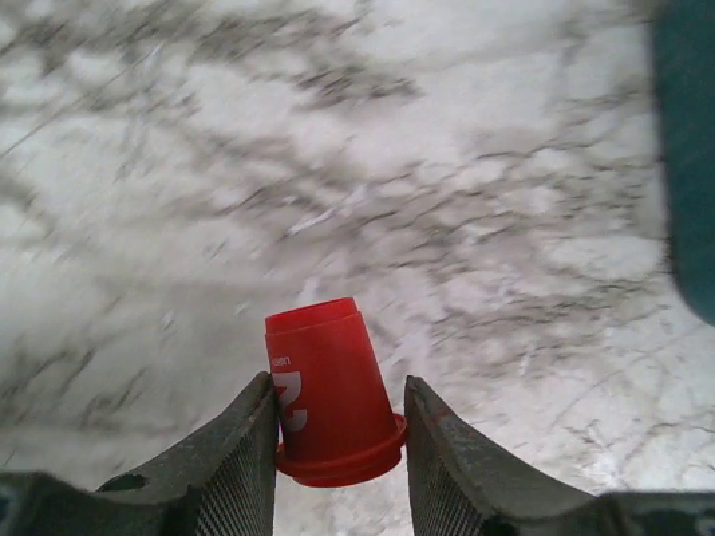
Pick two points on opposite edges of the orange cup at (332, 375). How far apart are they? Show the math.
Real span ≈ 4.6 cm
Opposite edges: (323, 303), (346, 486)
Span in the image = sqrt((346 - 323)^2 + (486 - 303)^2) = 184 px
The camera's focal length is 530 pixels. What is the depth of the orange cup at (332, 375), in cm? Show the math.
Depth = focal length * real span / span in the image = 530 * 4.6 / 184 = 13.2 cm
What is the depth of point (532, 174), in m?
0.29
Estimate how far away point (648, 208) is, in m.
0.30
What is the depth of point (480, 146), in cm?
28.9
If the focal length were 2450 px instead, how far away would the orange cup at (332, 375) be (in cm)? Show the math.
Depth = focal length * real span / span in the image = 2450 * 4.6 / 184 = 61.2 cm
